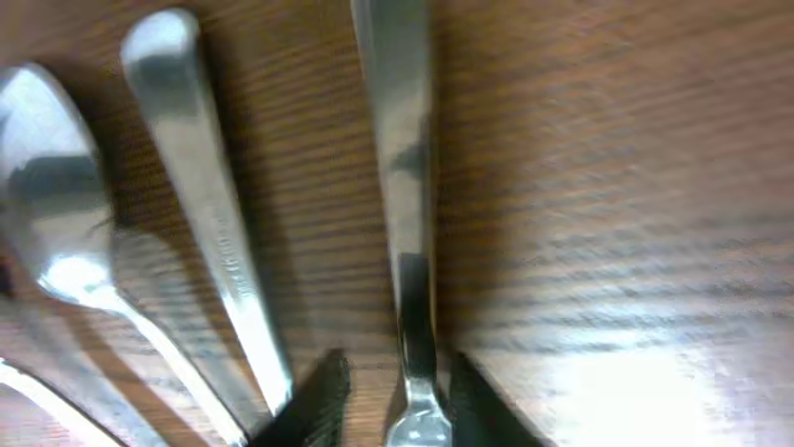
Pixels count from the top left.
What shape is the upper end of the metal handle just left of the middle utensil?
It is rounded, on a long, flat strip that narrows toward the bottom.

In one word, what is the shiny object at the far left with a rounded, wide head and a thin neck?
Spoon

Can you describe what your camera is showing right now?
I'm looking closely at several shiny metal utensils lying on a brown surface with a wood-like grain. Some are grouped on the left, while one lies near the middle with its lower end by the dark, blurry tips at the bottom edge. Bright light reflects off the surface at the lower right.

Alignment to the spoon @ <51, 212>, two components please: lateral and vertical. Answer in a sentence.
To center the spoon @ <51, 212> on the tool axis, the gripper moves 90 millimeters to the left and 30 millimeters up.

